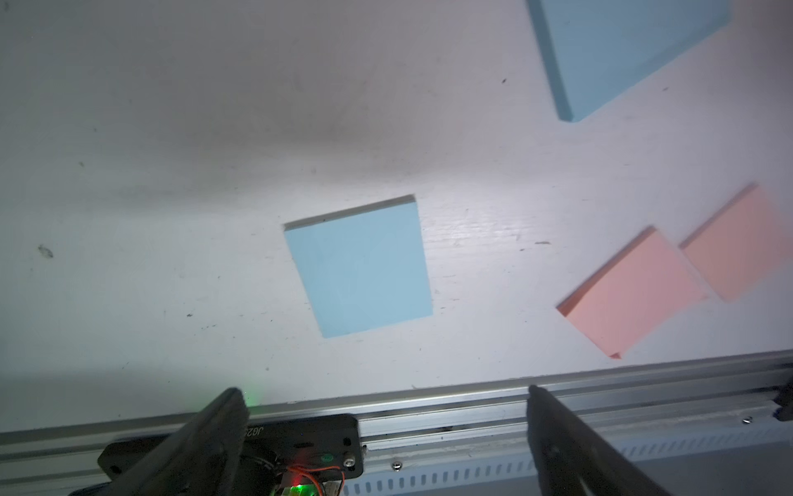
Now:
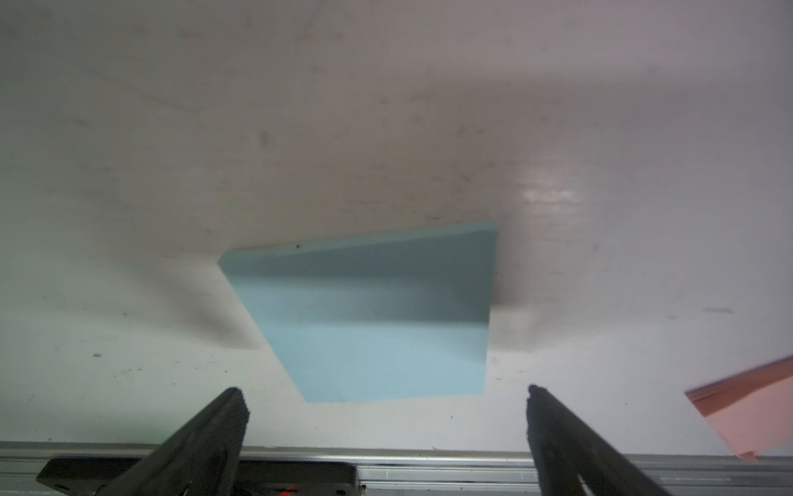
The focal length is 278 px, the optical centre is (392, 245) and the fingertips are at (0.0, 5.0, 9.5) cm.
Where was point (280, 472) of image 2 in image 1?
[299, 427]
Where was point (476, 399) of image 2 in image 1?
[431, 326]
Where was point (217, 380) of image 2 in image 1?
[263, 330]
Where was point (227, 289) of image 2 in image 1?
[284, 252]
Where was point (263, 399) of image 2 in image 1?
[292, 347]
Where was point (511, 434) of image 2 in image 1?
[464, 363]
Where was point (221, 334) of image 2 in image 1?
[274, 288]
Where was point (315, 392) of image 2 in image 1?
[330, 327]
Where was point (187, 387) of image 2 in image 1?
[242, 340]
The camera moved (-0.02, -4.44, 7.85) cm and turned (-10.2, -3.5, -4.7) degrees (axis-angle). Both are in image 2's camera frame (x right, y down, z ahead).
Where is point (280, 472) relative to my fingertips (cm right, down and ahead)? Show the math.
Same point in image 1: (299, 427)
Lens distortion: small
Without the rotation = (299, 427) rotated by (10.2, 3.5, 4.7) degrees = (314, 354)
Parallax in y = 354 − 472 = -118 px
Pixels from centre = 354 − 245 = 109 px
Depth = (focal length × move down − pixels from centre × move ahead) / parallax = (278 × (-4.44) − 109 × 7.85) / (-118) = (-1234.32 − 855.65) / (-118) = -2089.97 / (-118) = 17.7 cm
Right of the camera ≈ -7.1 cm
Down from the camera ≈ 13.6 cm
From the fingertips = (right, down, depth) − fingertips = (-7.1, 13.6, 17.7) − (0.0, 5.0, 9.5) = (-7.1, 8.6, 8.2) cm
Between the fingers? no
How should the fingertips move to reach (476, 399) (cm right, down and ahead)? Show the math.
Same point in image 1: (431, 326)
Lens distortion: small
Without the rotation = (431, 326) rotated by (10.2, 3.5, 4.7) degrees = (442, 278)
Parallax in y = 278 − 399 = -121 px
Pixels from centre = 278 − 245 = 33 px
Depth = (focal length × move down − pixels from centre × move ahead) / parallax = (278 × (-4.44) − 33 × 7.85) / (-121) = (-1234.32 − 259.05) / (-121) = -1493.37 / (-121) = 12.3 cm
Right of the camera ≈ 3.7 cm
Down from the camera ≈ 6.4 cm
From the fingertips = (right, down, depth) − fingertips = (3.7, 6.4, 12.3) − (0.0, 5.0, 9.5) = (3.7, 1.4, 2.8) cm
Between the fingers? no
